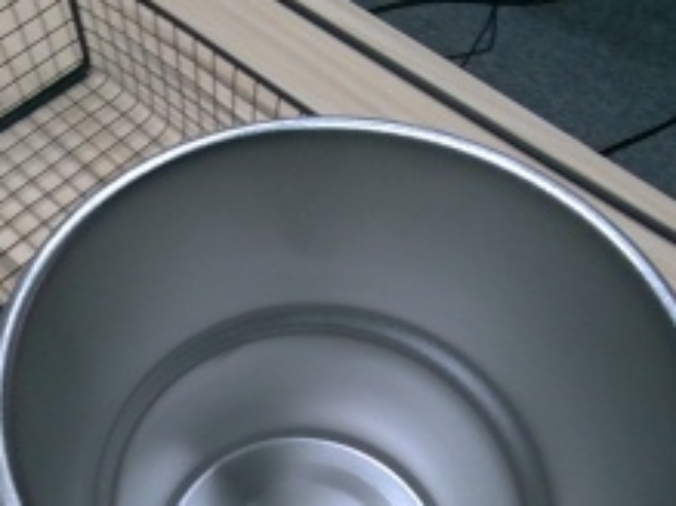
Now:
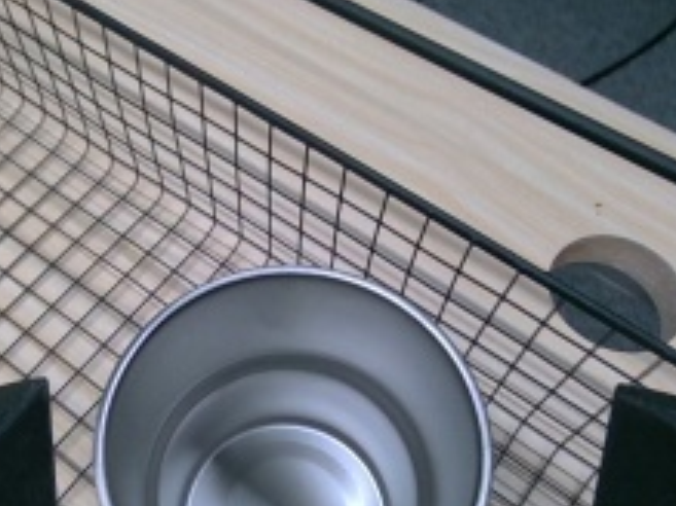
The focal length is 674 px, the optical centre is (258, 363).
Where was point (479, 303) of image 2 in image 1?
hidden
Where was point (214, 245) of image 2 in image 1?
hidden
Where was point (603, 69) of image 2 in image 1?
[634, 136]
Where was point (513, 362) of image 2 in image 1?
hidden
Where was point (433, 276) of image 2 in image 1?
hidden
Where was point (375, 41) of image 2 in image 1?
[438, 104]
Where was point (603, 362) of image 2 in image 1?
hidden
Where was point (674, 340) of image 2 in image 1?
hidden
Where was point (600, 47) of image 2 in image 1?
[633, 116]
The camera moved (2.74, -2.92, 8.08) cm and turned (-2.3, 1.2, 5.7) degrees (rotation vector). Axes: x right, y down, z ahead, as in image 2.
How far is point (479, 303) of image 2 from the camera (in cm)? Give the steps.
Match in image 1: hidden, so can't triangulate
Depth ≈ 24.3 cm
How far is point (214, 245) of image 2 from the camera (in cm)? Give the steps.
Match in image 1: hidden, so can't triangulate
Depth ≈ 25.4 cm
